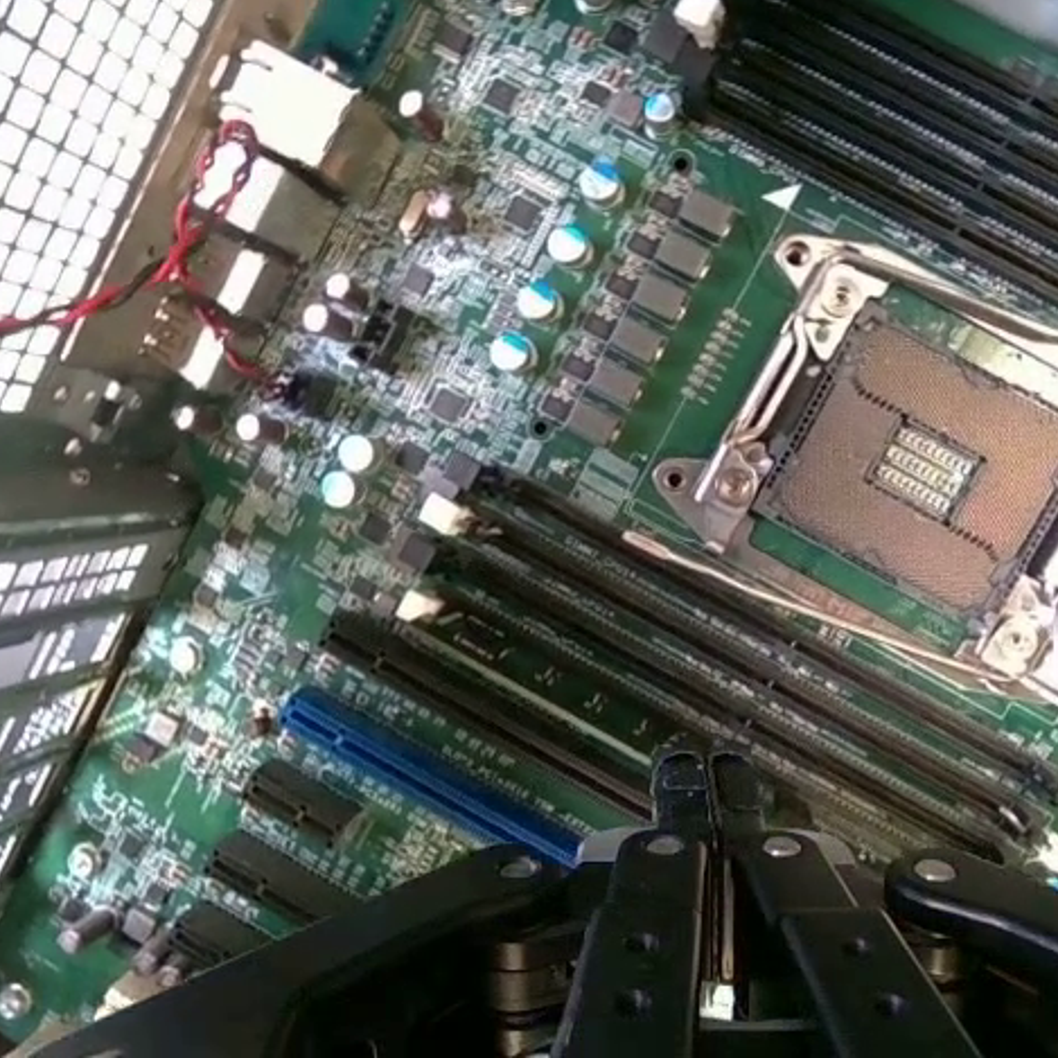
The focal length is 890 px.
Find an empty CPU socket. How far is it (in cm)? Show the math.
Position in the image: (932, 459)
Edges: (807, 404), (1044, 535)
Span in the image = √((1044 − 807)² + (535 − 404)²) = 271 px
Real span ≈ 5.8 cm
Depth = focal length × real span ÷ span in the image = 890 × 5.8 ÷ 271 = 19.0 cm
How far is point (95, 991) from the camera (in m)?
0.217
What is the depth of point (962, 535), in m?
0.193
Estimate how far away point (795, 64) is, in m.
0.190
